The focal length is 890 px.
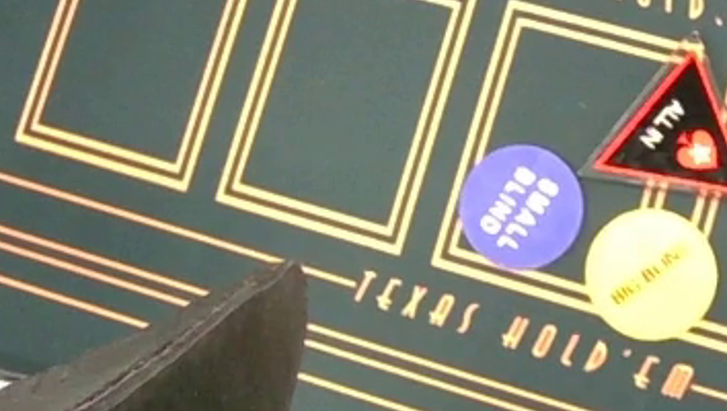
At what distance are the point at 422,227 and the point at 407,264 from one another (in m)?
0.01

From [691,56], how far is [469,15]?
88mm

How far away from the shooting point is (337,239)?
359 millimetres

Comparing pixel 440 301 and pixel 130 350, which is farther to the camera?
pixel 440 301

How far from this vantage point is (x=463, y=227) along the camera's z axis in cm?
34.4

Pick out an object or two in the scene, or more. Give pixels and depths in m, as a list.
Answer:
- small-blind button (522, 206): 0.335 m
- red triangular marker (678, 140): 0.315 m
- yellow button (652, 274): 0.318 m

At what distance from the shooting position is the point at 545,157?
334 millimetres

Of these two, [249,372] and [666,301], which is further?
[666,301]

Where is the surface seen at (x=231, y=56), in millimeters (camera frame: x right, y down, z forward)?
(-51, -60, 378)

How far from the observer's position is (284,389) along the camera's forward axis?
0.473ft

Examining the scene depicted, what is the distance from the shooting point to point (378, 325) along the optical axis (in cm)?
35.2

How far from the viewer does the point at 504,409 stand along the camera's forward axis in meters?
0.34

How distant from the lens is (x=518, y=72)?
34.1cm

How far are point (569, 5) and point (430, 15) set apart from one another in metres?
0.06

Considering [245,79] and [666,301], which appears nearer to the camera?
[666,301]

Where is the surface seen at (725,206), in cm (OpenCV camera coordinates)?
(13.4, 0.1, 31.4)

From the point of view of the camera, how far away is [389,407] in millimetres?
349

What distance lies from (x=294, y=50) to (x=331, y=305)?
0.10 metres
